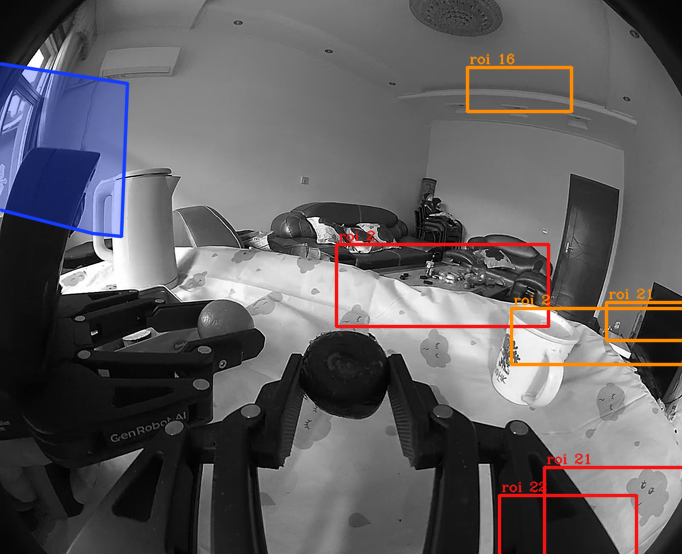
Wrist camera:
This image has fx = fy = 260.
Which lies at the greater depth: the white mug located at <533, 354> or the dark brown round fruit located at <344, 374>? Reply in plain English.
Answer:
The farther one is the white mug.
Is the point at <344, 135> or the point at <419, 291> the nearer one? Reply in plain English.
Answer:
Pretty sure it's the point at <419, 291>.
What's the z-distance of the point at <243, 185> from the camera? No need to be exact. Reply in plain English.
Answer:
It's about 2.4 m away.
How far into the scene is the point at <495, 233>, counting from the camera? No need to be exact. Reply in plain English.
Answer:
About 3.6 m.
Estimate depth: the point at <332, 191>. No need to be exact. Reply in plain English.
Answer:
It's about 3.1 m away.
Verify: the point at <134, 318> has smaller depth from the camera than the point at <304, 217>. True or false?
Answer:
True.
